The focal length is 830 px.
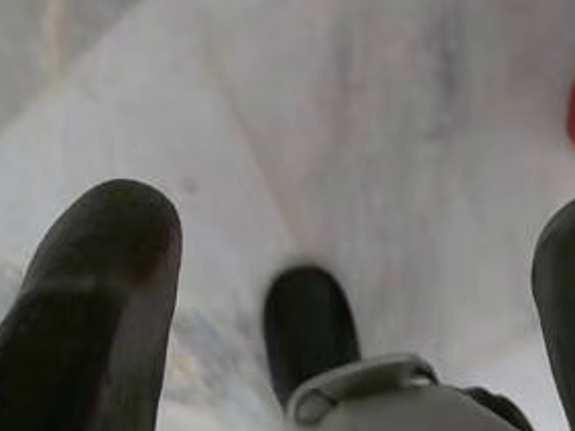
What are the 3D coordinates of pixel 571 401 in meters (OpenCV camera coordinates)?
(0.033, 0.022, 0.097)

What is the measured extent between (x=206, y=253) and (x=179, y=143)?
0.088 m

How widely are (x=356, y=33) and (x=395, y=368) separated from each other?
1.247ft

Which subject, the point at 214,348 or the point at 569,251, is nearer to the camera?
the point at 569,251

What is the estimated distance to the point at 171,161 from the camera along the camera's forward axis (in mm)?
649

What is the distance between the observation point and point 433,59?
0.644 m

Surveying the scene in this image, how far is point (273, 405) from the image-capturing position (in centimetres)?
65.5

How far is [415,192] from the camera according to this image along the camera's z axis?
0.649 meters

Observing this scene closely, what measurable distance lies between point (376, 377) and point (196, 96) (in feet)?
1.239

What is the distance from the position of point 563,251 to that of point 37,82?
0.604 m

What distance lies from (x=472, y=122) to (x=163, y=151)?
0.242 meters

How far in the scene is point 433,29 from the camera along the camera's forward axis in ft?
2.109

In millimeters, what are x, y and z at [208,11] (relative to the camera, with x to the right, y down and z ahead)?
(-62, -158, 644)

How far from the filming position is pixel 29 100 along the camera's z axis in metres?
0.648

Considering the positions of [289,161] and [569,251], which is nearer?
[569,251]

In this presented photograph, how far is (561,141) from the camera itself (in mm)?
647

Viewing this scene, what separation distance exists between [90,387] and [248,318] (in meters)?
0.591

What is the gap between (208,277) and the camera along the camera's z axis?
0.652 metres

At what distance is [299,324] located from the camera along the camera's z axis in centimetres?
63.8

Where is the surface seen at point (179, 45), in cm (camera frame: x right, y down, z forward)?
(-8.4, -13.2, 64.5)
